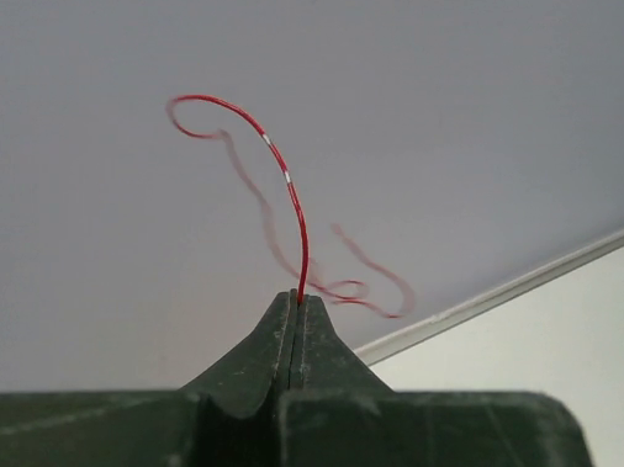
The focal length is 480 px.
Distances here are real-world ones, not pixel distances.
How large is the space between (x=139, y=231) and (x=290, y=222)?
0.589ft

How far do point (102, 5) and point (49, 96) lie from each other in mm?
96

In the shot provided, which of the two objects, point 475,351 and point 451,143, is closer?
point 451,143

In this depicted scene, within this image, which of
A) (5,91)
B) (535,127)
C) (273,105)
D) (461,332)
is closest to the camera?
(5,91)

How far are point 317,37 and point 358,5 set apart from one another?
0.056 metres

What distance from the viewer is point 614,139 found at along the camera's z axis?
78.0cm

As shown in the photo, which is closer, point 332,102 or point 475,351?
point 332,102

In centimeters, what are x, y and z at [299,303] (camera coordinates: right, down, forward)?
(-0.3, 1.9, 13.1)

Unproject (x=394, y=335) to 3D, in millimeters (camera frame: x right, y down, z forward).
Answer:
(133, 166, 773)

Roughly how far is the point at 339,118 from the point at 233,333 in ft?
1.036

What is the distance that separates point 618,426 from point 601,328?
17.4 centimetres

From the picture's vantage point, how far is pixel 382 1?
0.531 m

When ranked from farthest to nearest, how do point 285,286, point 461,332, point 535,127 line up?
1. point 461,332
2. point 535,127
3. point 285,286

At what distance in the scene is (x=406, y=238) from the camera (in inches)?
27.53

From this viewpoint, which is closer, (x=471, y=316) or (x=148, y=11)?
(x=148, y=11)

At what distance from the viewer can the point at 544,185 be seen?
0.764m

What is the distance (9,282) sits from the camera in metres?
0.510

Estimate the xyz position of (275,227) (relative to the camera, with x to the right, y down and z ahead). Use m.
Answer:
(-0.045, -0.007, 0.606)

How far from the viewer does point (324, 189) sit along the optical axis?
23.95 inches

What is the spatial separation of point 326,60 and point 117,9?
21.4cm

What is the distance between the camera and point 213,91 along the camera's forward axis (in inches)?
19.86

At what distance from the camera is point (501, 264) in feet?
2.657

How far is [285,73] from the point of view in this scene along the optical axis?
1.720 feet
